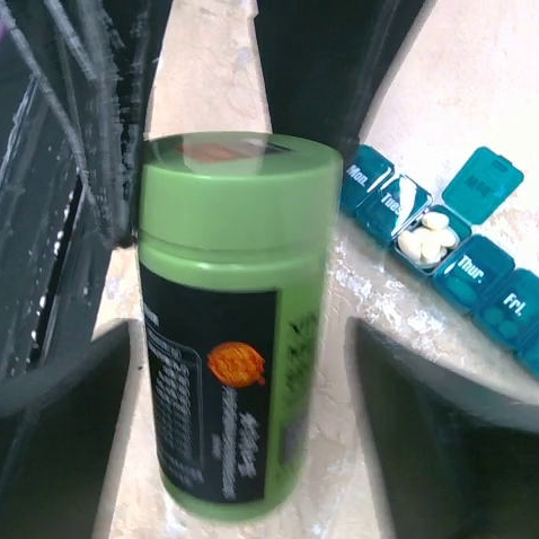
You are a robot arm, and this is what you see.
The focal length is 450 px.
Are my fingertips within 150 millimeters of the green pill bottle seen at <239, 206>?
yes

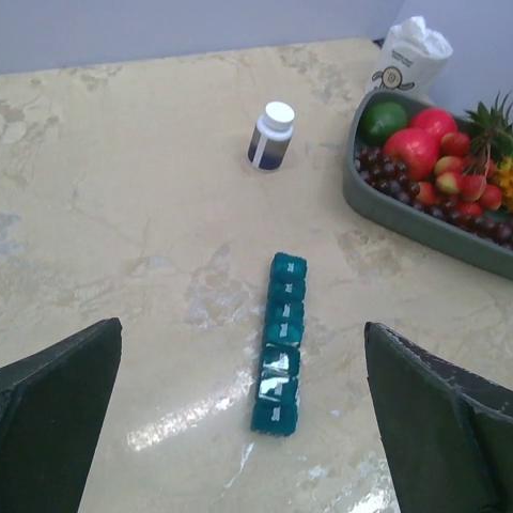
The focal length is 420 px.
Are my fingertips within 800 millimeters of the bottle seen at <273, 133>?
yes

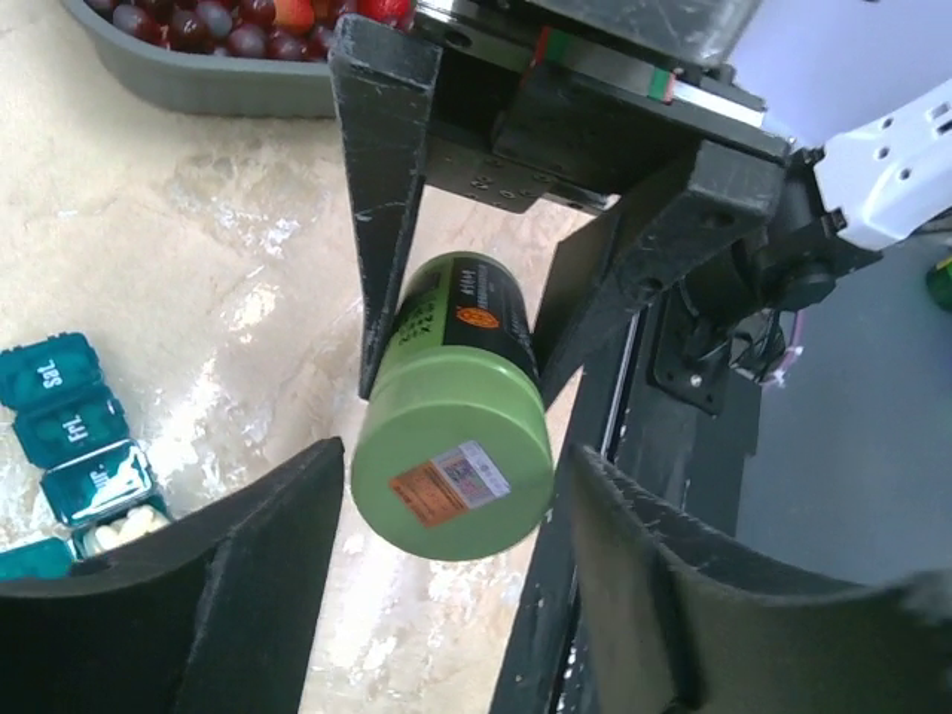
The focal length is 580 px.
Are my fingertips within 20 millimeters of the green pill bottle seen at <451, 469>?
yes

